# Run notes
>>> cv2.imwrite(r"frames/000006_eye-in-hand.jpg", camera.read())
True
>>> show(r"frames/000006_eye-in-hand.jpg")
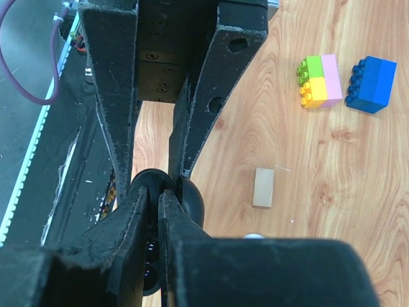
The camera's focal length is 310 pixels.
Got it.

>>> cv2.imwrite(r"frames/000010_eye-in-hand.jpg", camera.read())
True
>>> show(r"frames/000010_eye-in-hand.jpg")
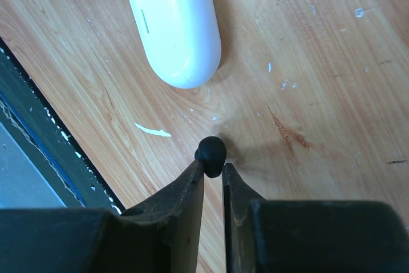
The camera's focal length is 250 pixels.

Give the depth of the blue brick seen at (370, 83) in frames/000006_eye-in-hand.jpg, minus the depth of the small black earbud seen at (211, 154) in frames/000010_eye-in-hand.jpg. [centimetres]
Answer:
26.3
